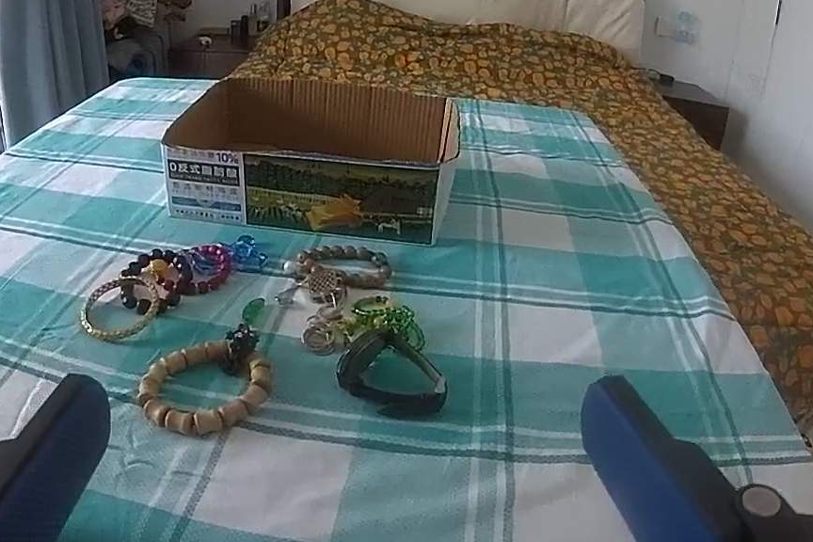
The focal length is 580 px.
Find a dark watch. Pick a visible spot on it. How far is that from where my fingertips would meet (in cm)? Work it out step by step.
Where the fingertips would meet: at (347, 366), depth ≈ 12.9 cm
Dark watch: at (360, 356), depth ≈ 37.8 cm
Ahead = object depth - fingertip depth = 37.8 - 12.9 = 24.9 cm
Right of the fingertips ≈ 1.1 cm
Down from the fingertips ≈ 6.3 cm
Distance = √(ahead² + right² + down²) = √(24.9² + 1.1² + 6.3²) = 25.7 cm
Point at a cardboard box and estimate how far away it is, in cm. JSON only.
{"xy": [287, 161], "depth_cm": 53.6}
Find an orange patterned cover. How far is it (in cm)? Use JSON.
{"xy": [810, 322], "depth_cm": 88.2}
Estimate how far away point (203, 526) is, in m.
0.277
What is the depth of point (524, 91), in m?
2.138
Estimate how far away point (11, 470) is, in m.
0.075
